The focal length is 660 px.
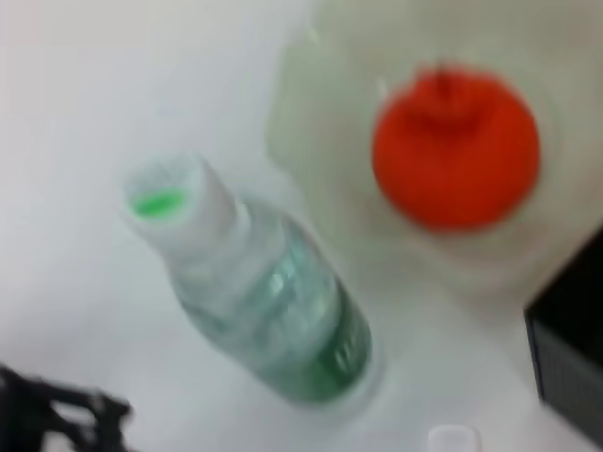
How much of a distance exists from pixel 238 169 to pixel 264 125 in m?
0.04

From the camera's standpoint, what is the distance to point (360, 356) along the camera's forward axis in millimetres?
312

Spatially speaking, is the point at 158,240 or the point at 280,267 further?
the point at 280,267

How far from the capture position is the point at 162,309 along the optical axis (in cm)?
41.9

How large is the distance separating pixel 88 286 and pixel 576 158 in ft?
1.03

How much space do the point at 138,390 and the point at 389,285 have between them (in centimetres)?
16.1

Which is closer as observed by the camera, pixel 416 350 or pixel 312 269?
pixel 312 269

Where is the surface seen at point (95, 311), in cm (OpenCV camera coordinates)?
(-13.6, 5.6, 43.8)

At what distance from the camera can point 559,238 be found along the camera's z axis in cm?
33.2

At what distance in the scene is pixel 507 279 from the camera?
299 mm

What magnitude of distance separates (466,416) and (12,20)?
551 millimetres

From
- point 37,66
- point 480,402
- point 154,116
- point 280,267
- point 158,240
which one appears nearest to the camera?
point 158,240

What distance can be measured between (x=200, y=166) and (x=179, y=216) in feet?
0.06

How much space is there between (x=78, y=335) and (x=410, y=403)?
0.729 ft

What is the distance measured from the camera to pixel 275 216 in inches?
10.06

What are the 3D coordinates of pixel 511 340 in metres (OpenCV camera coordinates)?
(0.105, 0.058, 0.336)

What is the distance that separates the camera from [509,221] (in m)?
0.36

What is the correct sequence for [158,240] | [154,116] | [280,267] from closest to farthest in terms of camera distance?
[158,240]
[280,267]
[154,116]

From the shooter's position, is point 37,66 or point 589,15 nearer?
point 589,15

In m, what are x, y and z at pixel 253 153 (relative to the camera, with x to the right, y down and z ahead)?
(-0.033, -0.050, 0.456)

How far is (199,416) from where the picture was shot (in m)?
0.37

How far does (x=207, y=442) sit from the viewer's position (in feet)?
1.20

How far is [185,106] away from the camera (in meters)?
0.50
